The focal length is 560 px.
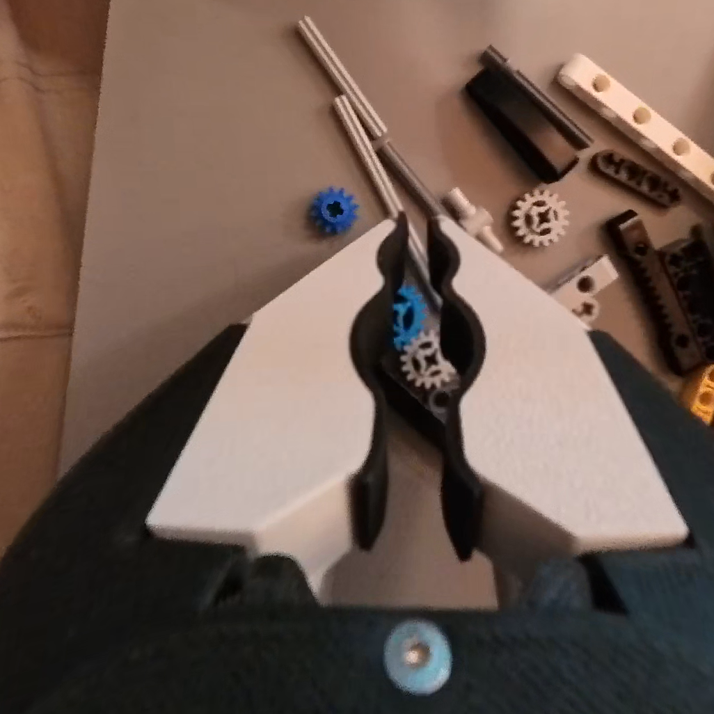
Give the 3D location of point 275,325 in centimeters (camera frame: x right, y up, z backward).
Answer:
(-1.3, 0.7, -9.7)

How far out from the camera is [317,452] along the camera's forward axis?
7.7cm

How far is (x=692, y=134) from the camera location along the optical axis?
0.160m

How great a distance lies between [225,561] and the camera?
0.068 meters

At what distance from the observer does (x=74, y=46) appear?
0.192 meters

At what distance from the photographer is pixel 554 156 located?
0.483 feet

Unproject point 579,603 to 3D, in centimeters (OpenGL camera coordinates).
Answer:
(2.3, -2.4, -6.0)

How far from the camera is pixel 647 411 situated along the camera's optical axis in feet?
0.253

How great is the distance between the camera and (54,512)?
74 millimetres

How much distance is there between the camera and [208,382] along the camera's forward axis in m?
0.088

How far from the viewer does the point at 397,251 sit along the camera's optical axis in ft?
0.398

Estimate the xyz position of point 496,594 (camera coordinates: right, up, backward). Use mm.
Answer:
(46, -72, -187)
